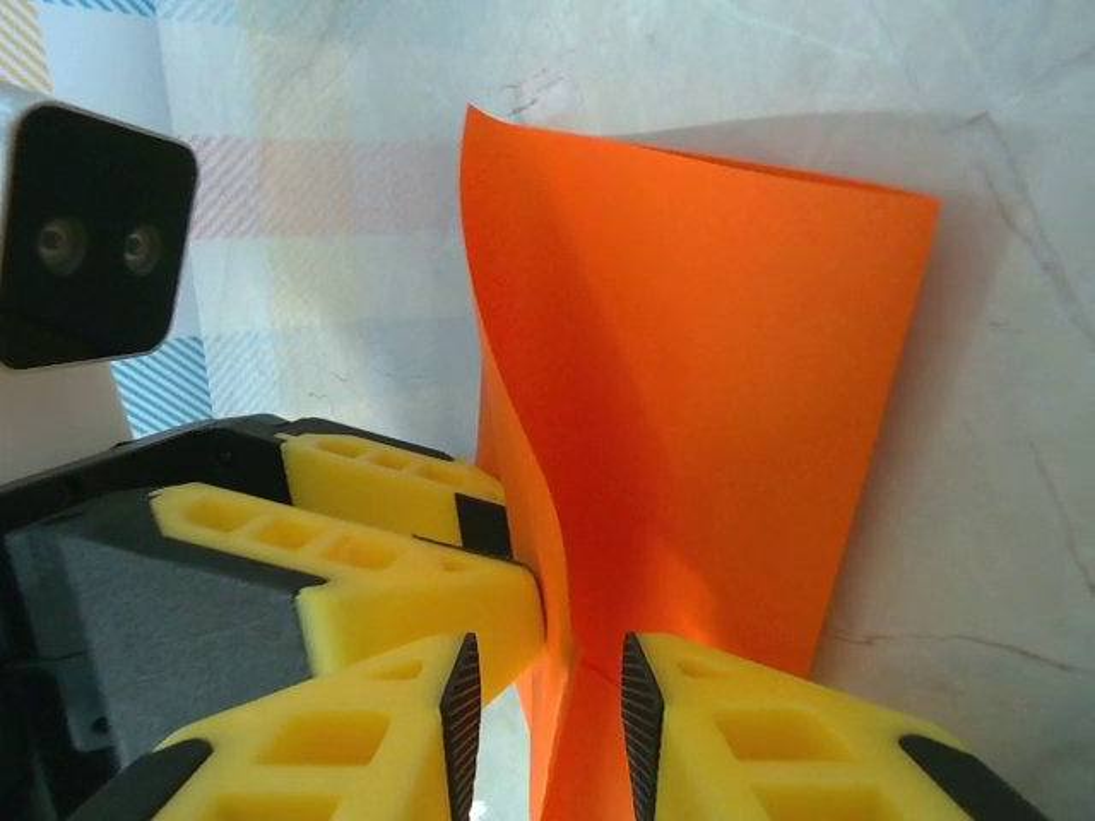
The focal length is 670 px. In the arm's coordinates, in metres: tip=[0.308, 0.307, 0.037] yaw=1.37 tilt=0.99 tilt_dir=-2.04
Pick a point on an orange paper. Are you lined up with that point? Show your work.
Orange paper: at (693, 317)
Spot straight below the gripper: (673, 615)
Error right in the picture ≈ 0.003 m
Error up in the picture ≈ 0.046 m
Picture right, in the arm's axes = (cos(yaw), sin(yaw)) = (cos(1.37), sin(1.37)) = (0.199, 0.980)
Picture up, in the arm's axes = (-sin(yaw), cos(yaw)) = (-0.980, 0.199)
Move = error right × picture right + error up × picture up = 0.003 × (0.199, 0.980) + 0.046 × (-0.980, 0.199) = (-0.044, 0.012) m
Goal = tip + move = (0.308, 0.307) + (-0.044, 0.012) = (0.264, 0.319) m
Distance to move = √((-0.044)² + 0.012²) = 0.046 m
Lined up (within 0.02 m)? 0.046 ≥ 0.02, so no
